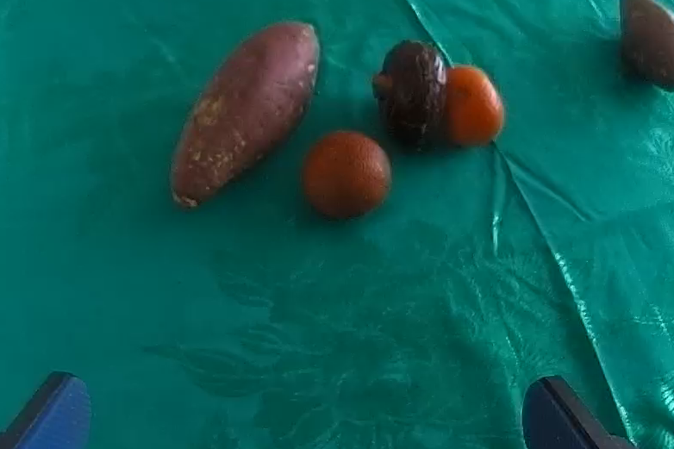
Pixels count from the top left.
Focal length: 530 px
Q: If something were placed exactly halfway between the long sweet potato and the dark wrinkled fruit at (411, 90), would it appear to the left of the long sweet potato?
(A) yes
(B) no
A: B
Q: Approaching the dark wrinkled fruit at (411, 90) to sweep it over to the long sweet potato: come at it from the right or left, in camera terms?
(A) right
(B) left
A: A
